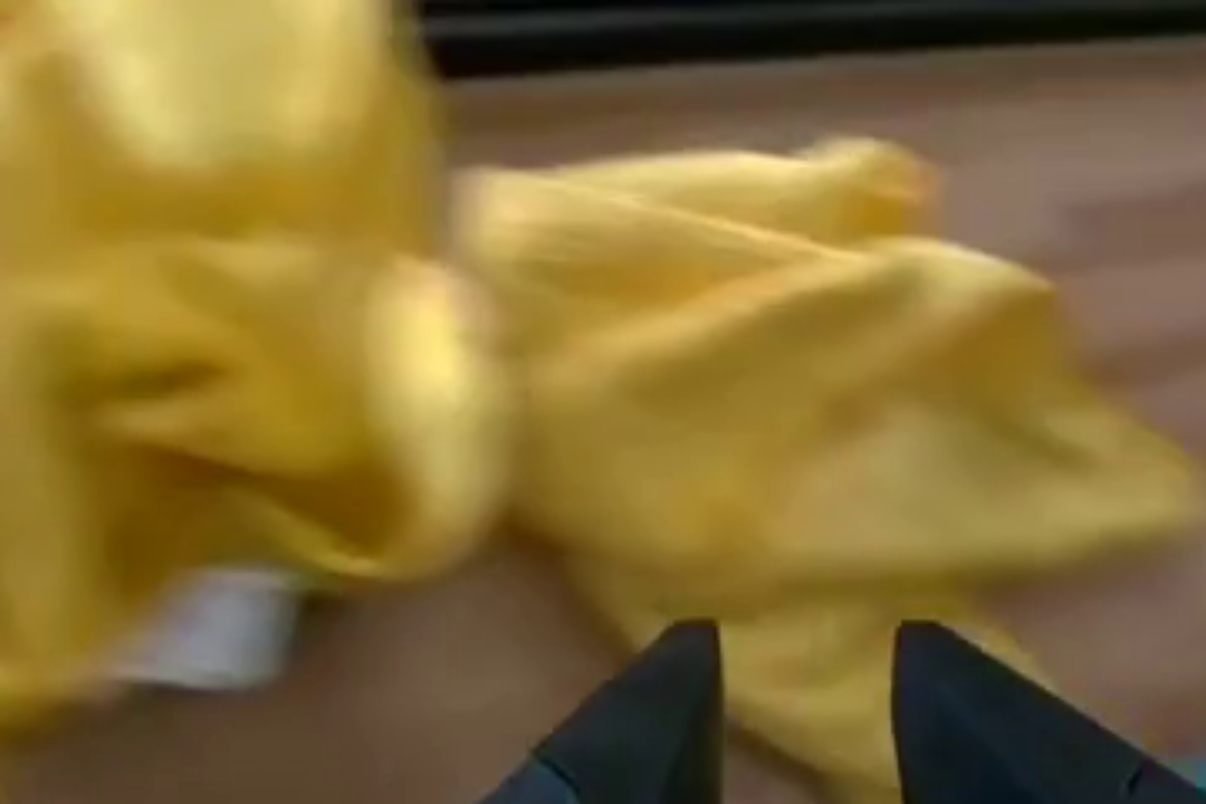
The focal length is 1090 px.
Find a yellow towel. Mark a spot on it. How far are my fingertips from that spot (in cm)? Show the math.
Where the fingertips would meet: at (821, 678), depth: about 11.0 cm
Yellow towel: at (829, 447), depth: about 30.7 cm
Ahead = object depth - fingertip depth = 30.7 - 11.0 = 19.7 cm
Right of the fingertips: about 2.0 cm
Down from the fingertips: about -3.1 cm
Straight-line distance = sqrt(ahead^2 + right^2 + down^2) = sqrt(19.7^2 + 2.0^2 + (-3.1)^2) = 20.0 cm
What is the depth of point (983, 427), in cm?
33.5
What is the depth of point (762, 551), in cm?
28.9
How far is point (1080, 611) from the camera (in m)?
0.343
